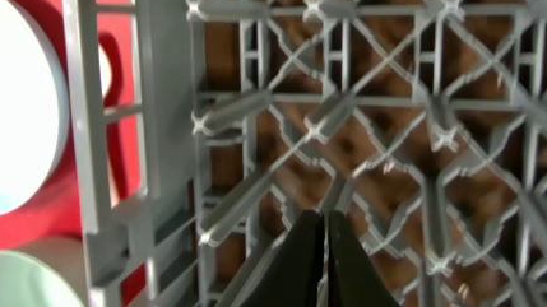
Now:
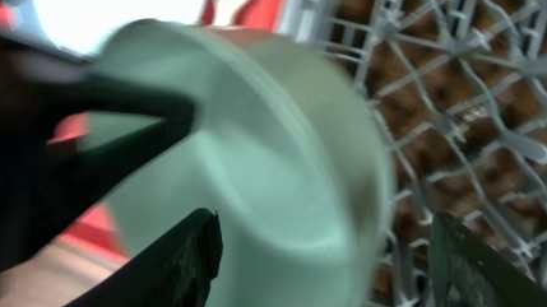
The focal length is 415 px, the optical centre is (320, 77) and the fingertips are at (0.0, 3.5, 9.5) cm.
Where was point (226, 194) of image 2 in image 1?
out of view
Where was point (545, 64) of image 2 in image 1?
[455, 94]
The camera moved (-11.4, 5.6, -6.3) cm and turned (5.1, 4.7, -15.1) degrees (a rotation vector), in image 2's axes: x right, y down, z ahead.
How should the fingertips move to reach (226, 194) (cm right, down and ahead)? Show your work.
In image 1: out of view, so can't triangulate
Depth by eye ≈ 18.5 cm
Right of the camera = (x - centre x) × depth / focal length = (226 - 320) × 18.5 / 415 = -4.2 cm
Down from the camera = (y - centre y) × depth / focal length = (194 - 77) × 18.5 / 415 = 5.2 cm
Offset = (right, down, depth) - fingertips = (-4.2, 5.2, 18.5) - (0.0, 3.5, 9.5) = (-4.2, 1.7, 9.0) cm
Between the fingers? no
